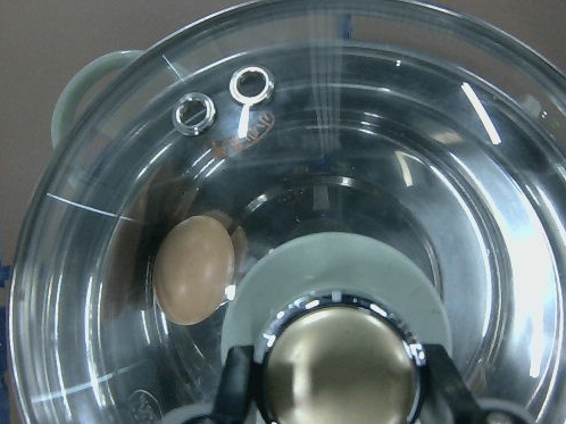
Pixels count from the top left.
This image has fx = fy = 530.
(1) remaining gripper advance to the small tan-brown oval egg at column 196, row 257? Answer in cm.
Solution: About 11.2 cm
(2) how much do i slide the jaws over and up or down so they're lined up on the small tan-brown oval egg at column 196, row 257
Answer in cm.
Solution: Left: 6.4 cm and up: 1.1 cm
